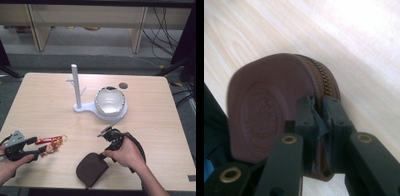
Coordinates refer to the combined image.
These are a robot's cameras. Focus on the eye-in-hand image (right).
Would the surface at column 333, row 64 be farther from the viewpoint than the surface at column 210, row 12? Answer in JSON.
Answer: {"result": false}
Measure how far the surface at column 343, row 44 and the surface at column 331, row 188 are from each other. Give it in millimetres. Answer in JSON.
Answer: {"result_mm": 116}
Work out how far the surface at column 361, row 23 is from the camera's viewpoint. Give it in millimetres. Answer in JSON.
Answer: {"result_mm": 136}
